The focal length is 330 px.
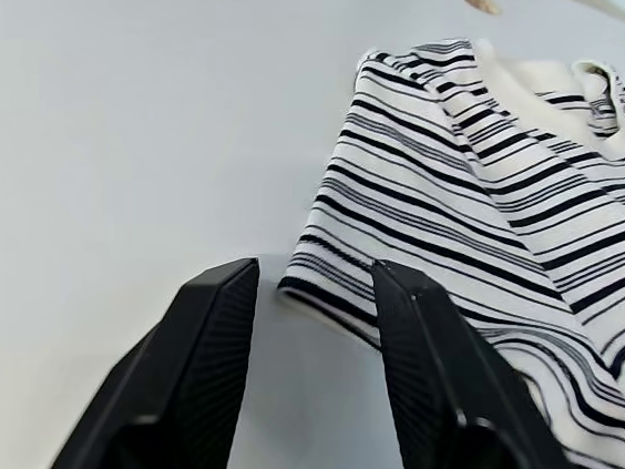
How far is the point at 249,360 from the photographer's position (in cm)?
9.1

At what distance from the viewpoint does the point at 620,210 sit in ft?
0.47

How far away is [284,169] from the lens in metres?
0.13

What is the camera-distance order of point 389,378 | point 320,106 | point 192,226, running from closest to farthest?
point 389,378 < point 192,226 < point 320,106

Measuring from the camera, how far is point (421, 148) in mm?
151

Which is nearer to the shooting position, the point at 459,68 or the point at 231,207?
the point at 231,207

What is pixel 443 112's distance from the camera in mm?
172

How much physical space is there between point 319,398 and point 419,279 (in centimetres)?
4.1

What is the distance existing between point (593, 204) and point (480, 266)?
0.243 feet

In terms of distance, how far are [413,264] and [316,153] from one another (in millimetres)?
58

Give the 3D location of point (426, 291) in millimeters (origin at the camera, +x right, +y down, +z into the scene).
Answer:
(24, 12, 70)

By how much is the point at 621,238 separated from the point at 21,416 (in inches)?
8.11

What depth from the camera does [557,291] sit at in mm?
123

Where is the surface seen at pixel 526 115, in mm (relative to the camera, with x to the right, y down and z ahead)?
(118, -65, 184)

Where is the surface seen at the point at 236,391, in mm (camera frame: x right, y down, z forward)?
(-17, 35, 73)

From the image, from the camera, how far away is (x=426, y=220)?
126 millimetres

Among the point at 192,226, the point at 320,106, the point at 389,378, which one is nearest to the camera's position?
the point at 389,378

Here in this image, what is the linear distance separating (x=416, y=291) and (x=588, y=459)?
2.74 inches

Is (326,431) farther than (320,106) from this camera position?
No

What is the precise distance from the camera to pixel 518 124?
17.7 cm

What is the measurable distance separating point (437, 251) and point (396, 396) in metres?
0.06

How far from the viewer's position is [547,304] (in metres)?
0.11
